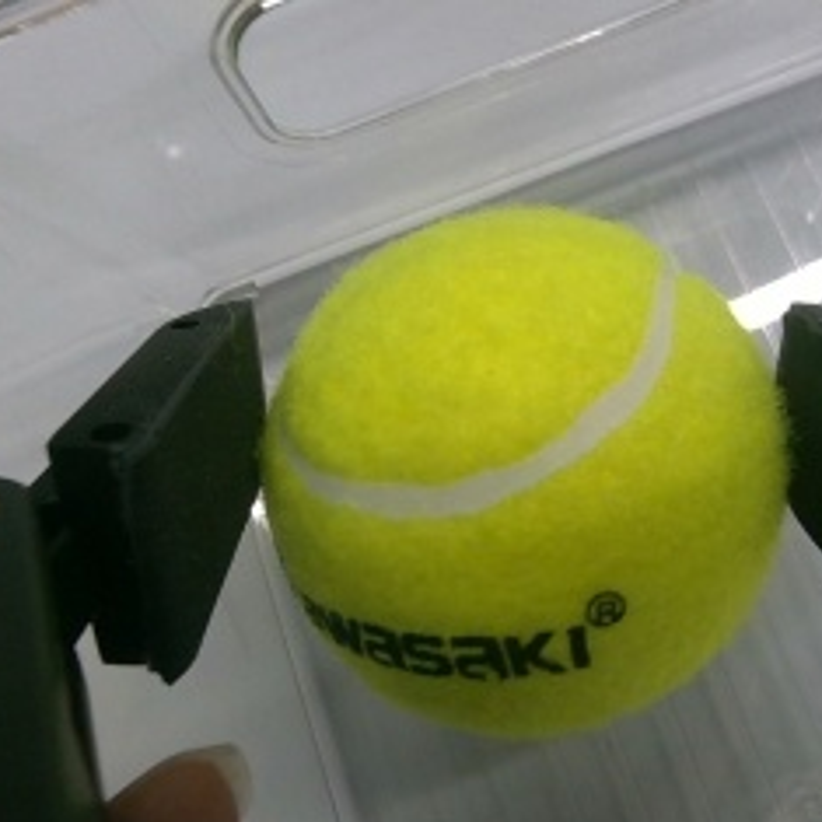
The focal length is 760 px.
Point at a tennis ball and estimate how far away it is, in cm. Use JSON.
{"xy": [526, 463], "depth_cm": 6.5}
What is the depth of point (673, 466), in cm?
6.8
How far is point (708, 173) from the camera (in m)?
0.14
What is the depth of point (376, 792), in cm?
12.6
